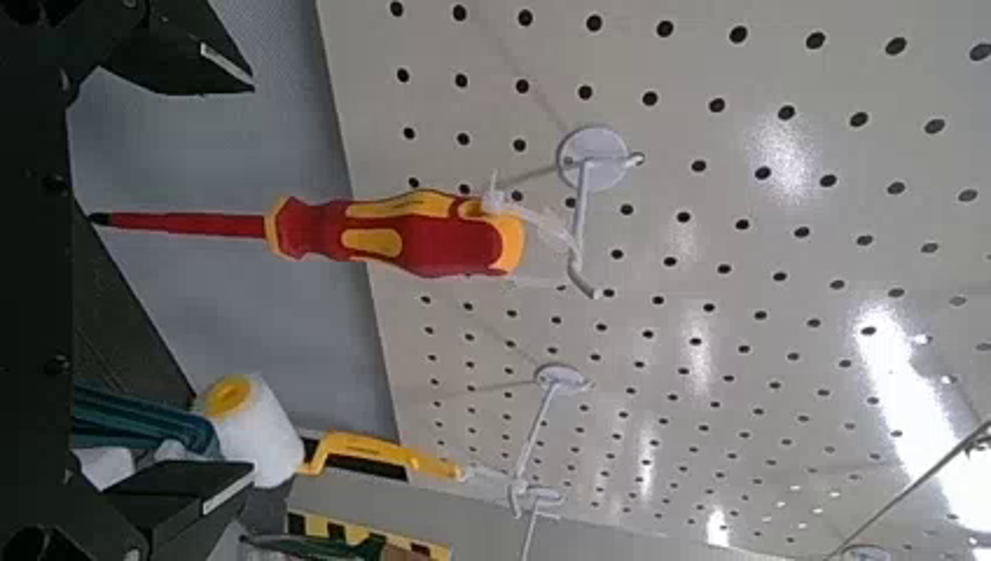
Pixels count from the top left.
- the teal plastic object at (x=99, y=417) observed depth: 0.200 m
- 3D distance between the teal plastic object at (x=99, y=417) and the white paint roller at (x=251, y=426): 0.099 m
